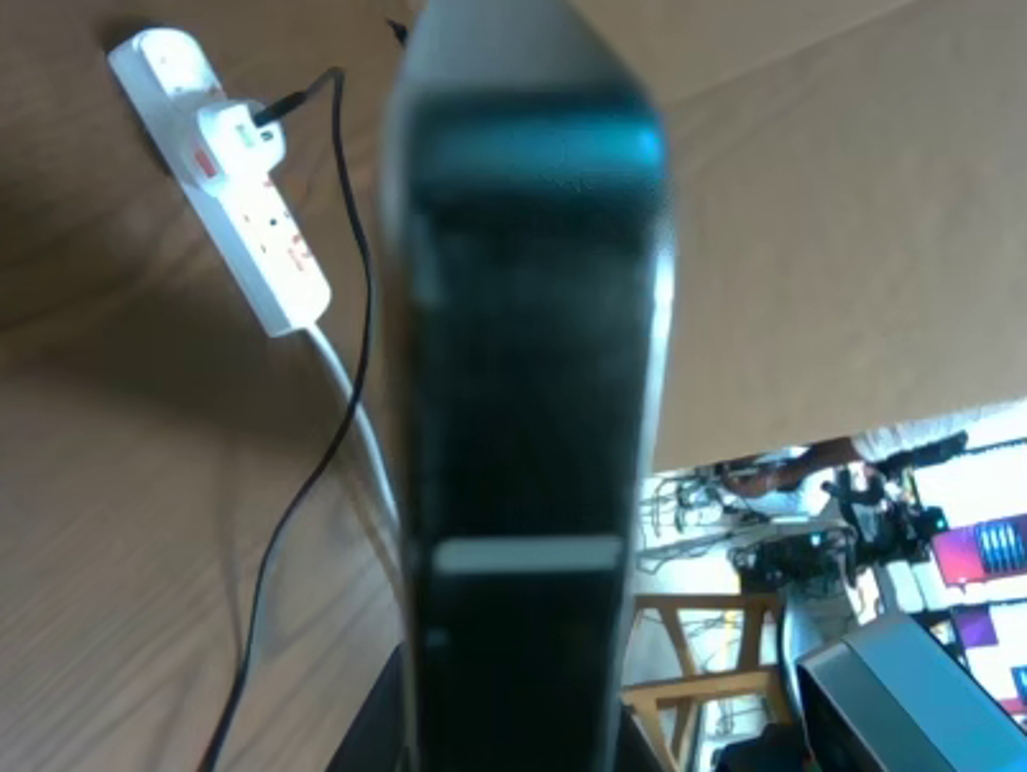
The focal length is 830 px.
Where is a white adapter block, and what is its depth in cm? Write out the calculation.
Location: (223, 154)
Endpoints: (154, 29), (321, 311)
Size in the image = √((321 - 154)² + (311 - 29)²) = 328 px
Real size ≈ 20.3 cm
Depth = focal length × real size / size in the image = 830 × 20.3 / 328 = 51.4 cm
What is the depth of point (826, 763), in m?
0.19
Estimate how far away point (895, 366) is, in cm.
87.2
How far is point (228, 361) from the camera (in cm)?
53.4
